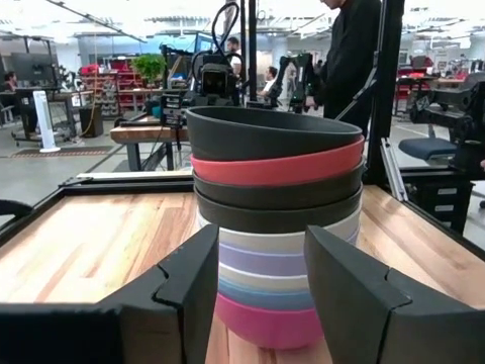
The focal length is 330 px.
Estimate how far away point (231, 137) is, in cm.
22.8
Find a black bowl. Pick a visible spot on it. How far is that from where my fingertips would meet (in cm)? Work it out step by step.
Where the fingertips would meet: pixel (268, 242), depth ≈ 11.0 cm
Black bowl: pixel (308, 195), depth ≈ 23.6 cm
Forward = object depth − fingertip depth = 23.6 − 11.0 = 12.6 cm
Right of the fingertips ≈ 4.1 cm
Down from the fingertips ≈ -1.1 cm
Distance = √(forward² + right² + down²) = √(12.6² + 4.1² + (-1.1)²) = 13.3 cm
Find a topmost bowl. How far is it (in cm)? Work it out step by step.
Location: (233, 132)
Opposite edges: (188, 132), (356, 139)
Span in the image = √((356 − 188)² + (139 − 132)²) = 168 px
Physical span ≈ 12.6 cm
Depth = focal length × physical span ÷ span in the image = 330 × 12.6 ÷ 168 = 24.8 cm
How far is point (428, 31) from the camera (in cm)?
484.1
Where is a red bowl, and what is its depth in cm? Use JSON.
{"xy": [303, 168], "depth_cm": 22.7}
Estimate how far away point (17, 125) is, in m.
5.94
